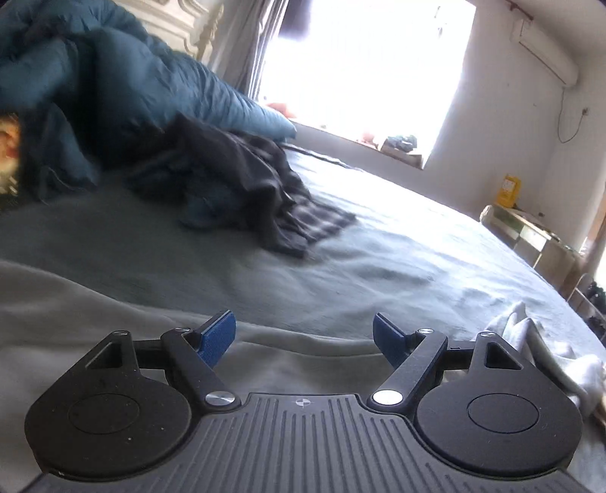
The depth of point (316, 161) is 48 inches.
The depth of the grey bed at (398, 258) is 20 inches.
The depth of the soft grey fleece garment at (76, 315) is 7 inches.
